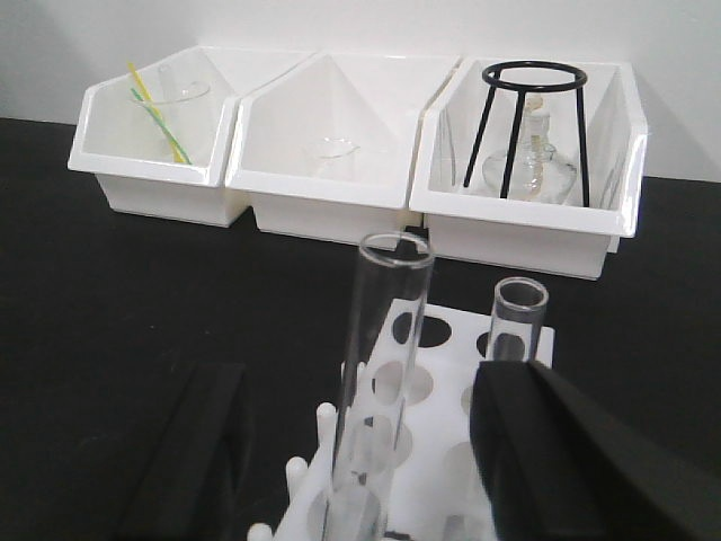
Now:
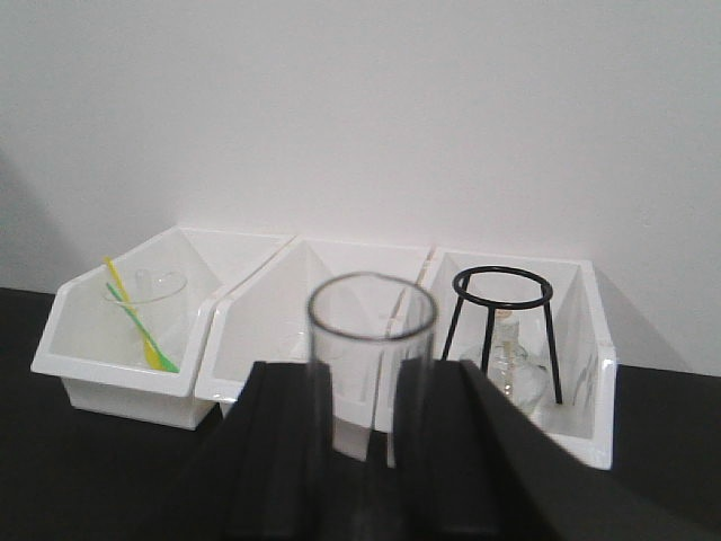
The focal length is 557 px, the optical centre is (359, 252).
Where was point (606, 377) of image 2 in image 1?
[638, 151]
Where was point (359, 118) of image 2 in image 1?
out of view
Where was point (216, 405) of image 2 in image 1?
[249, 207]
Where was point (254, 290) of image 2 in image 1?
[278, 91]
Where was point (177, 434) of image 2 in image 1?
[212, 231]
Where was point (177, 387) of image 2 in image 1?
[207, 178]
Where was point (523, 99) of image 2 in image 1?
out of view
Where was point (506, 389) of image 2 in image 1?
[532, 182]
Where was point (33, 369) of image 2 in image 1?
[69, 167]
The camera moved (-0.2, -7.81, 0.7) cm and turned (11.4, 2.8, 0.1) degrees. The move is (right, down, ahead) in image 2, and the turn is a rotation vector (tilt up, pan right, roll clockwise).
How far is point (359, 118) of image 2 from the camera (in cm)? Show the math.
Same point in image 1: out of view, so can't triangulate
Depth by eye ≈ 57.3 cm
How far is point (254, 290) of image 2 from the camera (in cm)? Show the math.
Same point in image 1: (278, 91)
Lens distortion: small
Corrected for the turn = (278, 91) rotated by (-11.4, -2.8, -0.1) degrees = (253, 205)
Shift in y = 205 - 290 = -85 px
Pixels from centre = 205 - 252 = -47 px
Depth = (focal length * move down - pixels from centre * move ahead) / shift = (557 * (-7.81) - (-47) * 0.7) / (-85) = (-4350.17 - (-32.9)) / (-85) = -4317.27 / (-85) = 50.8 cm
